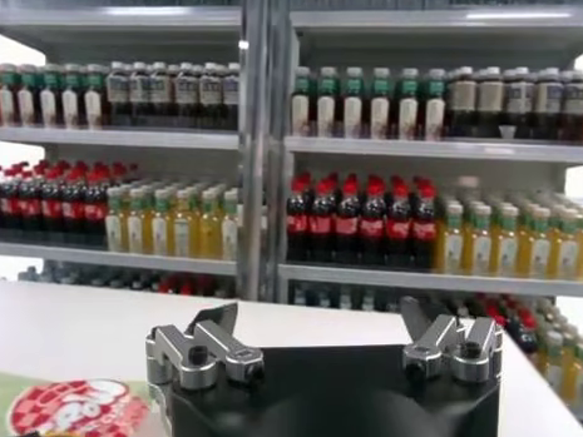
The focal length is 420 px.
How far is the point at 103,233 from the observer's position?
1293 mm

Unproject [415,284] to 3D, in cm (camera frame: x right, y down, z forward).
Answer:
(33.8, 18.0, 111.4)

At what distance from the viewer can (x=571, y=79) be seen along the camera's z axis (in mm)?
1032

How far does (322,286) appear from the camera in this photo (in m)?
1.353

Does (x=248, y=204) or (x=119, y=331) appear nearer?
(x=119, y=331)

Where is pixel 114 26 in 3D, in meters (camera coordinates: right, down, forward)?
(-0.527, -0.573, 1.261)

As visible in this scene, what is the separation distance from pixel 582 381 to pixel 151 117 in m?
1.391

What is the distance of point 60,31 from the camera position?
4.448 feet

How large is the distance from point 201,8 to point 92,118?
459 mm

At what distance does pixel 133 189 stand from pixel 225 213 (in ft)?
0.939

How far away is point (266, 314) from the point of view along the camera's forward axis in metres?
0.669

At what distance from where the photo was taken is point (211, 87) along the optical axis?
1.204 metres

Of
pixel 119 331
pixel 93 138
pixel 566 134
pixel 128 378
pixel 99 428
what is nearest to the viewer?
pixel 99 428

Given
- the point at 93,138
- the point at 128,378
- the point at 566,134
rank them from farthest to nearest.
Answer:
1. the point at 93,138
2. the point at 566,134
3. the point at 128,378

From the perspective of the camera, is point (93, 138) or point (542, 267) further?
point (93, 138)

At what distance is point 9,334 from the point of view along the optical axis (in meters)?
0.585

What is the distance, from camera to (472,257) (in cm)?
109.5

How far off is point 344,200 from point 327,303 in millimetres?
350

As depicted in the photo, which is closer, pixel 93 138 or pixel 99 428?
pixel 99 428

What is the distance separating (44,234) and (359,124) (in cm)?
101.9

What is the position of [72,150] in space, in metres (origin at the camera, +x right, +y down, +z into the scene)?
(-0.835, -0.258, 1.617)

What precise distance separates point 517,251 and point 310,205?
0.576 metres

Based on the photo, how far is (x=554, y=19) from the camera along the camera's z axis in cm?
103.8
